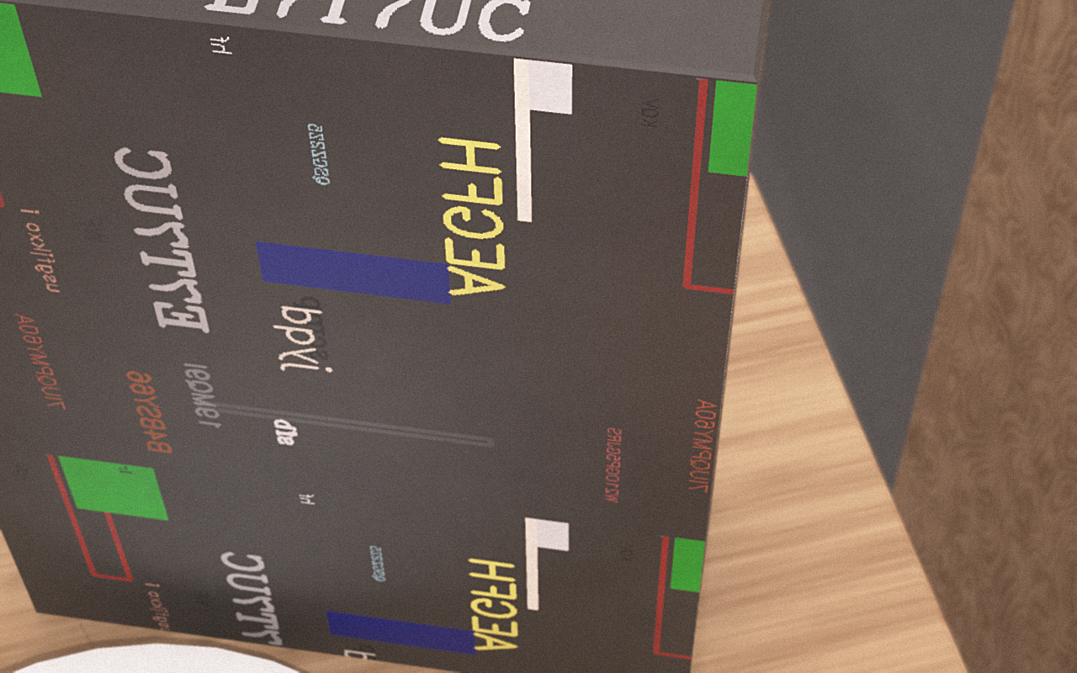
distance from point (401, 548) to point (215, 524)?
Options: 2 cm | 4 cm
4 cm

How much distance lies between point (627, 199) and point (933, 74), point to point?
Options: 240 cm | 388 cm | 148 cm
148 cm

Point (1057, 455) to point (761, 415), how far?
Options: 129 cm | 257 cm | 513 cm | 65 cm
65 cm

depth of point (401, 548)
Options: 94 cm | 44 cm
44 cm

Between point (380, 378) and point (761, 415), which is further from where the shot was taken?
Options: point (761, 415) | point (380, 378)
point (761, 415)

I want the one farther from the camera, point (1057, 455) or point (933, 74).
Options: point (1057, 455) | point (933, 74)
point (933, 74)

